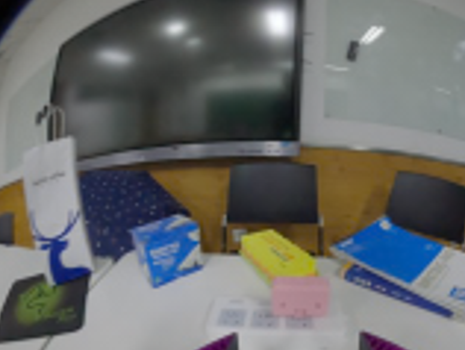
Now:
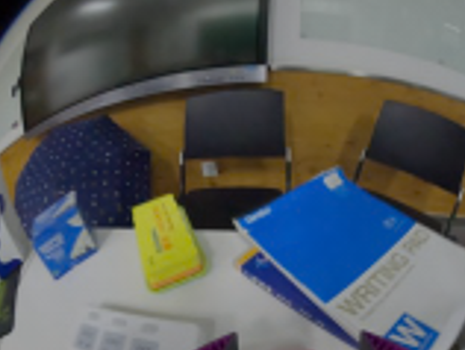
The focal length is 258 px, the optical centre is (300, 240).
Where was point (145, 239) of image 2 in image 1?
[263, 256]
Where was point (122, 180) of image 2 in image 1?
hidden
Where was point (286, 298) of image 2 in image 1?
[382, 287]
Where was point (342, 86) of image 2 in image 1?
[360, 161]
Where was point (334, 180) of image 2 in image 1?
[385, 224]
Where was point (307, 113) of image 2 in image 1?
[330, 186]
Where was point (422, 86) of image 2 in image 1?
[424, 156]
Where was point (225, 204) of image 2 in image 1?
hidden
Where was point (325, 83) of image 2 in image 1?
[345, 159]
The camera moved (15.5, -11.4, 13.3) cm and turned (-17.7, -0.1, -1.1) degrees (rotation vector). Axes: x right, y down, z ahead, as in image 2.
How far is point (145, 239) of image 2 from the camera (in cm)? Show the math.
Match in image 1: (263, 256)
Lens distortion: too large to triangulate
Estimated depth ~ 30.6 cm
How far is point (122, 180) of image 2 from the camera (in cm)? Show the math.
Match in image 1: hidden, so can't triangulate
Estimated depth ~ 90.2 cm
